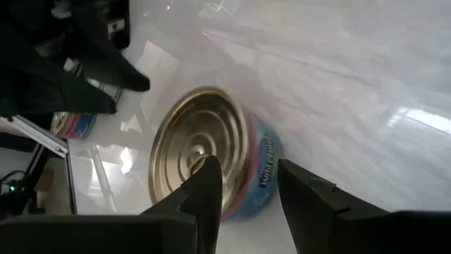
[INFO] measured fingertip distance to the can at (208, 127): 4.5 centimeters
